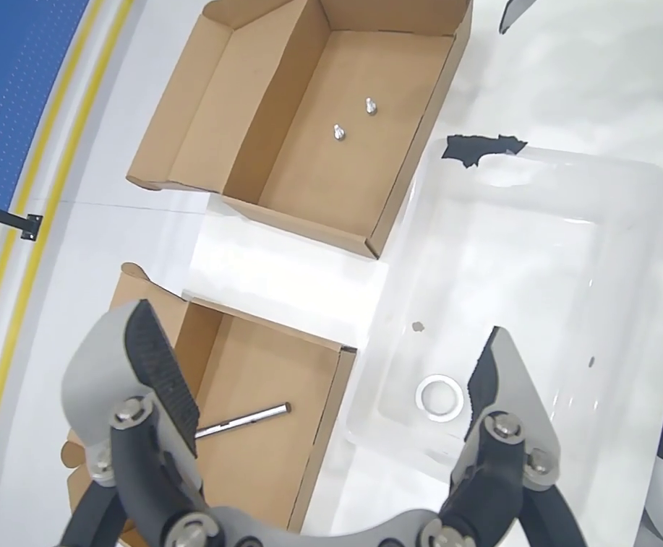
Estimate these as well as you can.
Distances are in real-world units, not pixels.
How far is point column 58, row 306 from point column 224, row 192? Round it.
About 153 centimetres
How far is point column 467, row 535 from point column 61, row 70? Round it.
About 249 centimetres
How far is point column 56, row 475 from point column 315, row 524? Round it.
About 136 centimetres
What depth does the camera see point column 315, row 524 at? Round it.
About 37 centimetres
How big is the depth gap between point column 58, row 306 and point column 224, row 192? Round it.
About 101 centimetres
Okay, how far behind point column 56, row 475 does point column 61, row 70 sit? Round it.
About 64 centimetres
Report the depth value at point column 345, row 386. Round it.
About 40 centimetres
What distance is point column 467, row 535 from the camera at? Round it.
About 6 centimetres
